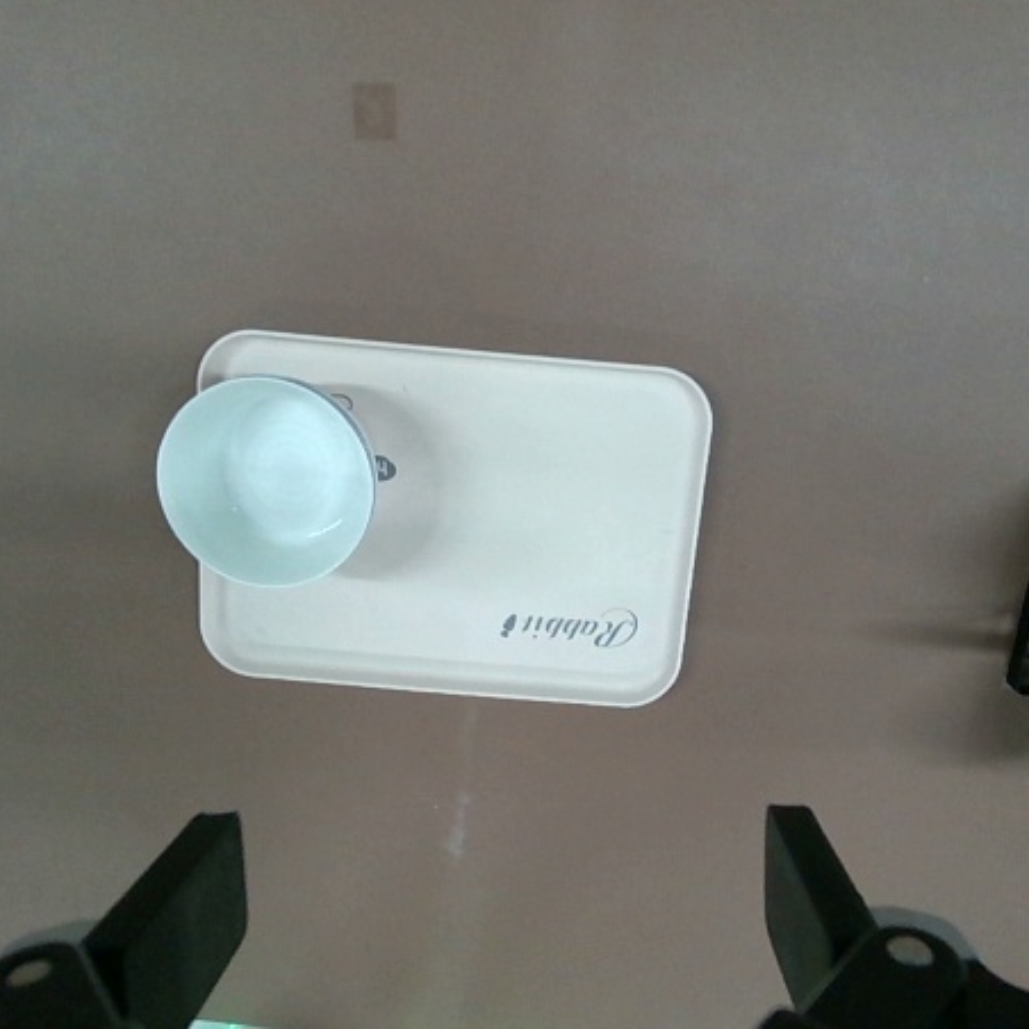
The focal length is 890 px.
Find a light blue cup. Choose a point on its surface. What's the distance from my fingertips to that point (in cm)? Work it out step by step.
Where the fingertips would meet: at (509, 826), depth ≈ 16.4 cm
Light blue cup: at (267, 465), depth ≈ 52.1 cm
Ahead = object depth - fingertip depth = 52.1 - 16.4 = 35.7 cm
Right of the fingertips ≈ -16.6 cm
Down from the fingertips ≈ -7.8 cm
Distance = √(ahead² + right² + down²) = √(35.7² + (-16.6)² + (-7.8)²) = 40.1 cm
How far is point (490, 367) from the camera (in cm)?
52.6
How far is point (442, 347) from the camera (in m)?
0.523
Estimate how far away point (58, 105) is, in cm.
49.1
